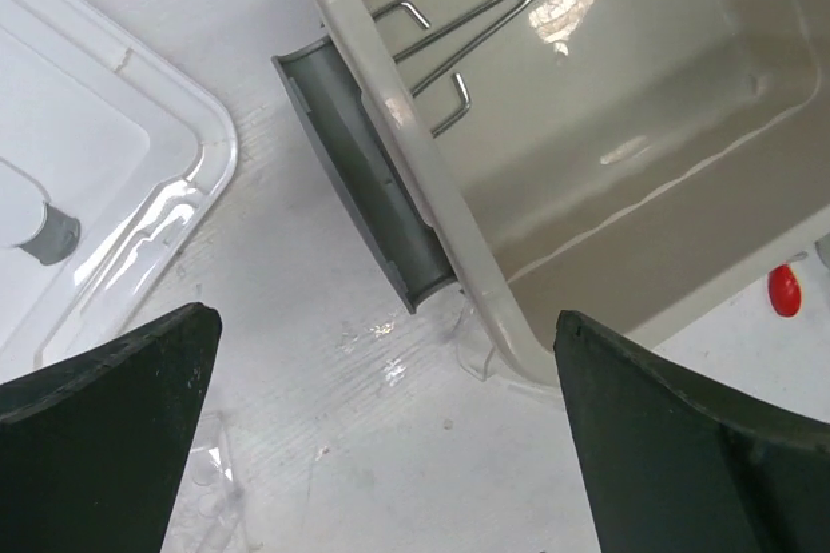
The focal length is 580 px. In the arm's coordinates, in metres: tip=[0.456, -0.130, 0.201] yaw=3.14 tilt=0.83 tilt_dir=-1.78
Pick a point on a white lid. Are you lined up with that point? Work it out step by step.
White lid: pixel (18, 119)
Where the gripper would land, going straight down: (326, 256)
Gap right in the image: about -0.157 m
Gap up in the image: about 0.072 m
Image right, in the arm's axes = (cos(yaw), sin(yaw)) = (cos(3.14), sin(3.14)) = (-1.000, 0.002)
Image up, in the arm's axes = (-sin(yaw), cos(yaw)) = (-0.002, -1.000)
Move = gap right * image right + gap up * image up = -0.157 * (-1.000, 0.002) + 0.072 * (-0.002, -1.000) = (0.157, -0.072) m
Goal = tip + move = (0.456, -0.130) + (0.157, -0.072) = (0.613, -0.202) m
Distance to move = sqrt(0.157^2 + (-0.072)^2) = 0.173 m
Lined up (within 0.02 m)? 0.173 >= 0.02, so no
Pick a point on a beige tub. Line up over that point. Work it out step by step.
Beige tub: pixel (719, 90)
Where the gripper would land, going straight down: (326, 256)
Gap right in the image: about 0.258 m
Gap up in the image: about 0.107 m
Image right, in the arm's axes = (cos(yaw), sin(yaw)) = (cos(3.14), sin(3.14)) = (-1.000, 0.002)
Image up, in the arm's axes = (-sin(yaw), cos(yaw)) = (-0.002, -1.000)
Move = gap right * image right + gap up * image up = 0.258 * (-1.000, 0.002) + 0.107 * (-0.002, -1.000) = (-0.258, -0.106) m
Goal = tip + move = (0.456, -0.130) + (-0.258, -0.106) = (0.198, -0.236) m
Distance to move = sqrt((-0.258)^2 + (-0.106)^2) = 0.279 m
Lined up before the move (within 0.02 m)? 0.279 >= 0.02, so no
